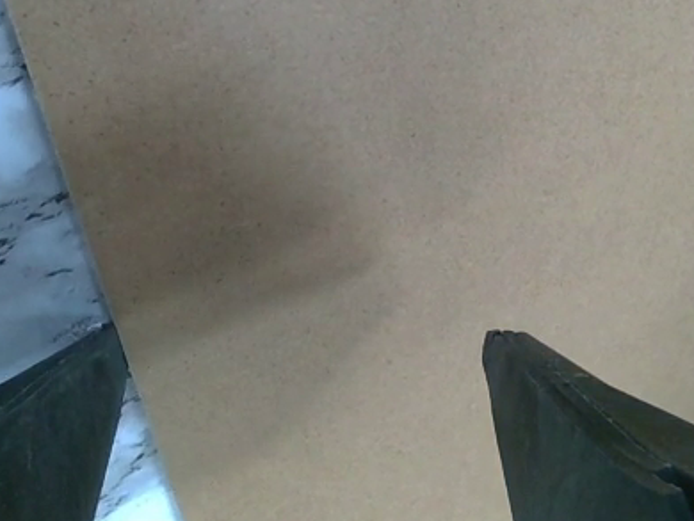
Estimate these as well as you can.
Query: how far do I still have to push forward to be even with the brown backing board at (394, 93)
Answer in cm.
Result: 4.1 cm
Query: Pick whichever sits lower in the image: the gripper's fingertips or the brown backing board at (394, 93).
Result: The gripper's fingertips
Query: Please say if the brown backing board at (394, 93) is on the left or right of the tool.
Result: Right
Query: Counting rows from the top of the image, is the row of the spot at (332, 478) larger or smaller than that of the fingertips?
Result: Larger
